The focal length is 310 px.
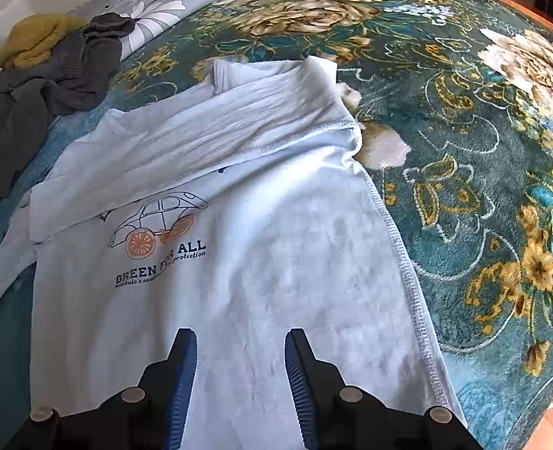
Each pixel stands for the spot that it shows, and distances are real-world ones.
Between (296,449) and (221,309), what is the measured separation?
104mm

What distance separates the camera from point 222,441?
0.508 feet

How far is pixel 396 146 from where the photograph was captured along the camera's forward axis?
0.246 metres

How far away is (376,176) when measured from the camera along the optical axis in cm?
23.5

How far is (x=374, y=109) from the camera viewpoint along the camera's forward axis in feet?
0.907

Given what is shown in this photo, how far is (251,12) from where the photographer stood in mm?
467

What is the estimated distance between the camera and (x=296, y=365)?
9.6cm

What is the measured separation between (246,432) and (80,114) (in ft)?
1.634

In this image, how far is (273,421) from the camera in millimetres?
158

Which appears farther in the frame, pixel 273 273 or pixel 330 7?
pixel 330 7

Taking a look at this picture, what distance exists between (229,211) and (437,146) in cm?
18.9

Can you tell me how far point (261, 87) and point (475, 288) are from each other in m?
0.269

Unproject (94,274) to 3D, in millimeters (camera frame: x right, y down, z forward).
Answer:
(-154, 40, 226)

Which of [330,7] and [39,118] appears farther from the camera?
[330,7]

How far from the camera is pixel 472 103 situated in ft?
0.874

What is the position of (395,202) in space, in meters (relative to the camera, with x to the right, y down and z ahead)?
(0.090, -0.018, 0.221)

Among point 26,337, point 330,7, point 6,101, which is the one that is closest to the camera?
point 26,337

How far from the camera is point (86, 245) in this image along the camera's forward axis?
0.801ft

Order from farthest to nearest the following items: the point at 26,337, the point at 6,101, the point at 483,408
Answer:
the point at 6,101, the point at 26,337, the point at 483,408

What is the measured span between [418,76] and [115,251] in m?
0.359

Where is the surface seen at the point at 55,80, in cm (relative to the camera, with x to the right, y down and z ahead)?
(-32.0, -23.4, 34.0)

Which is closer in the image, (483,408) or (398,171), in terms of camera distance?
(483,408)

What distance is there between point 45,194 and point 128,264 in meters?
0.175
